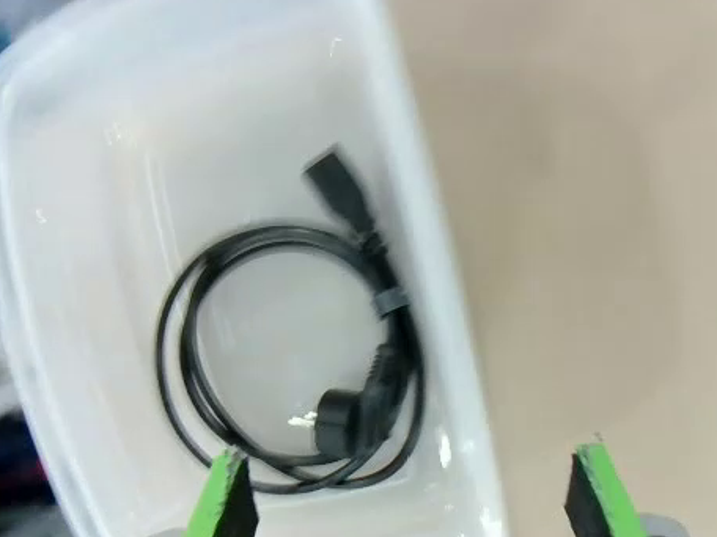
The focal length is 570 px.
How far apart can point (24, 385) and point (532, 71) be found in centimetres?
31.6

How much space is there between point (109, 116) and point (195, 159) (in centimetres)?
6.4

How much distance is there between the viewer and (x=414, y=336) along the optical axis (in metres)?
0.295

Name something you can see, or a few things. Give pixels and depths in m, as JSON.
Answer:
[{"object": "bin", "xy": [445, 336], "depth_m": 0.212}]

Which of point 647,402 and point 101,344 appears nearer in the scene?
point 647,402

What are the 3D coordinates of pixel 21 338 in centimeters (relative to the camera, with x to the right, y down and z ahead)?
(-16.5, 3.0, 24.3)

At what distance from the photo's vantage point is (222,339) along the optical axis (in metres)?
0.336

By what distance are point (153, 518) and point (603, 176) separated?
1.104 ft

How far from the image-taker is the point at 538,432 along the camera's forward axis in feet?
1.043

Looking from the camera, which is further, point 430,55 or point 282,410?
point 282,410

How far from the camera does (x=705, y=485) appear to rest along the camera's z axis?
0.300 metres

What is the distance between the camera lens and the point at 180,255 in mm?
339

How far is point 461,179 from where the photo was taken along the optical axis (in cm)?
31.6

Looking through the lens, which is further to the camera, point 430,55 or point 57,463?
point 430,55

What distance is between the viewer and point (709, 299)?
0.294 metres

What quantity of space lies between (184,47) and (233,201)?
0.311ft

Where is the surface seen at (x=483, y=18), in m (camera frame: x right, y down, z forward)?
(0.070, -0.147, 0.305)

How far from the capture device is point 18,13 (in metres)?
1.385
